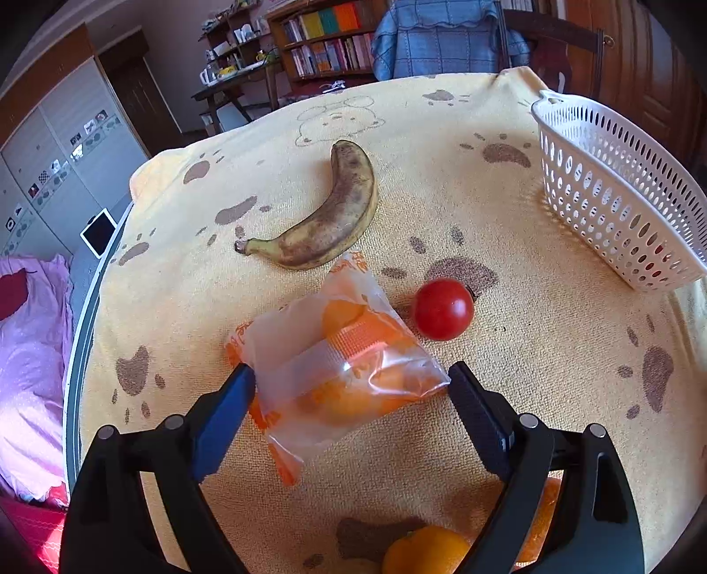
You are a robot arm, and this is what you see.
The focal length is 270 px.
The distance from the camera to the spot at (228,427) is 3 inches.
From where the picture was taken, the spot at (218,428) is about 3 inches away.
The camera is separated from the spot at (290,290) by 6 inches.
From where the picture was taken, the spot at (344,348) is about 4 inches away.
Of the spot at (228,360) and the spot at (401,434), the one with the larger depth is the spot at (228,360).
